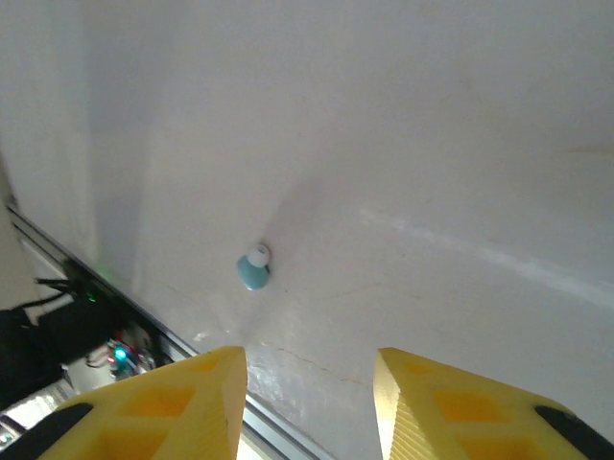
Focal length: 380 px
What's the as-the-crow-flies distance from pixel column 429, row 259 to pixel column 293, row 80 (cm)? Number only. 9.4
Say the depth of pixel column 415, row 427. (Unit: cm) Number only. 6.2
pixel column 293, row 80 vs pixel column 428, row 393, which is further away pixel column 293, row 80
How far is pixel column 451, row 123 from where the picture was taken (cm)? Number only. 12.6
